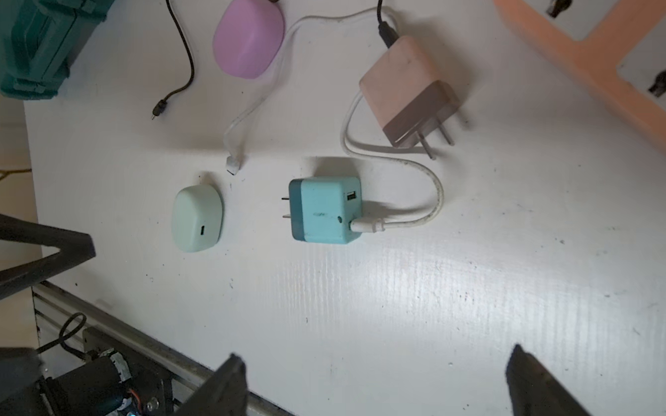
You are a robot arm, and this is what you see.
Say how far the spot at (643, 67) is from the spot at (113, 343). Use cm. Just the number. 58.0
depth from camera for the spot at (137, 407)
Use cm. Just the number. 44.4
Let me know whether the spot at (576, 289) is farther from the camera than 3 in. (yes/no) Yes.
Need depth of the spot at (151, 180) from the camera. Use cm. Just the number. 38.9
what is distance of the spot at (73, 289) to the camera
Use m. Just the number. 0.558
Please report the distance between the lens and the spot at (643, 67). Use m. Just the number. 0.112
